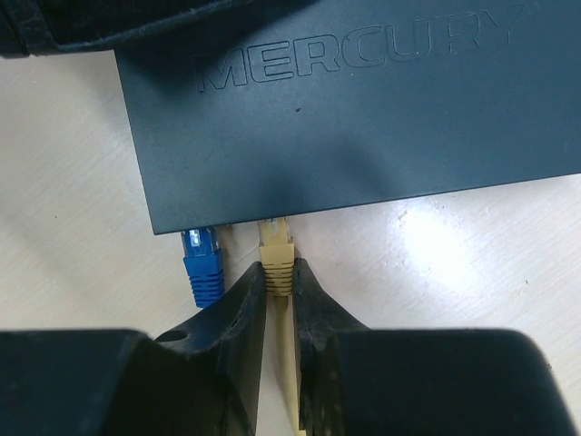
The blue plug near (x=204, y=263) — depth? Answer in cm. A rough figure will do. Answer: 14 centimetres.
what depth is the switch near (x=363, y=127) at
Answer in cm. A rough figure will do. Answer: 12 centimetres.
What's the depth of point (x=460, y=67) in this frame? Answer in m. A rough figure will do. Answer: 0.12 metres.
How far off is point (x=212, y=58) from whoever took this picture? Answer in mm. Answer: 113 millimetres.
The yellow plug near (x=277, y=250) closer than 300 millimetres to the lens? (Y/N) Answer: Y.
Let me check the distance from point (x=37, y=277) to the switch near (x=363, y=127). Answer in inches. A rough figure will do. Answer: 6 inches.
